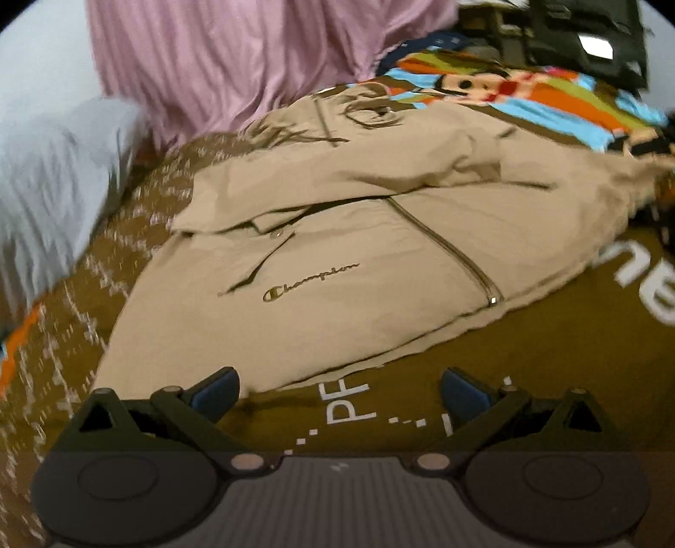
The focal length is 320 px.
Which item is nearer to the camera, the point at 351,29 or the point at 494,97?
the point at 494,97

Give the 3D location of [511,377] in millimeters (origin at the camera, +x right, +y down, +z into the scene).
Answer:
(87, 51, 136)

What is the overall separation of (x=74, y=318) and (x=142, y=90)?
40.33 inches

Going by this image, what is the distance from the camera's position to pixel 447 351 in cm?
16.0

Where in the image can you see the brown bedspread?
(551, 348)

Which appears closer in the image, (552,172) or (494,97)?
(552,172)

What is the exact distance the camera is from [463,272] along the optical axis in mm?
196

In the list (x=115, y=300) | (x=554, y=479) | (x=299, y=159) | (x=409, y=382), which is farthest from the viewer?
(x=299, y=159)

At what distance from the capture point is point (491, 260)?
202 mm

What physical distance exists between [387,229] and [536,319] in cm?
14.6

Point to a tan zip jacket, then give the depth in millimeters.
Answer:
(337, 254), 255 millimeters

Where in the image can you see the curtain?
(234, 62)

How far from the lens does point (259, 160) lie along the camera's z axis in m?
0.525

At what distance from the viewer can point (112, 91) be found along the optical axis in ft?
2.867

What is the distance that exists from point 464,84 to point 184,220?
0.759 metres

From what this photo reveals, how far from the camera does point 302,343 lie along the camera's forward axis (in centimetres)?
19.1

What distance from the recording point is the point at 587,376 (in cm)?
12.0

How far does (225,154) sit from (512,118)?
1.987 ft

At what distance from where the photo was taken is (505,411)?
0.076 m

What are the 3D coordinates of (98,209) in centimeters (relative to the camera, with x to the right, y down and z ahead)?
(-51.7, -14.9, 53.6)
